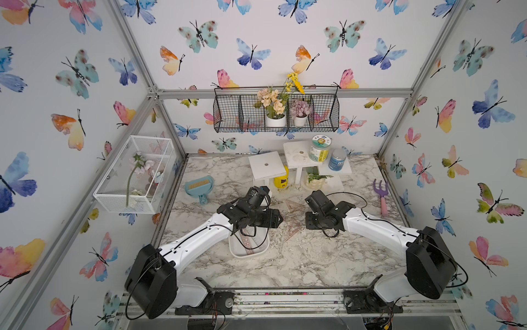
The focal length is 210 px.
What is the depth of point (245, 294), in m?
0.785
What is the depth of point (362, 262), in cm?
85.0
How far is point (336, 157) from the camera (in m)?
0.892
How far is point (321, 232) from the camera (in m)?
0.933
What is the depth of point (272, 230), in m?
0.939
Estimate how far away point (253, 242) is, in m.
0.897
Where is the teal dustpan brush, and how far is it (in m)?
(196, 188), 1.065 m
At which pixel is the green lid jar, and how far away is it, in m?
(319, 151), 0.840 m
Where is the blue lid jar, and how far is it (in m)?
(336, 162), 0.903 m
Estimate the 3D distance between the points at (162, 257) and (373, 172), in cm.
109.3
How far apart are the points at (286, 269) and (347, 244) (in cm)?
29.1
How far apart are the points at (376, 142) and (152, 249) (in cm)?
117.8
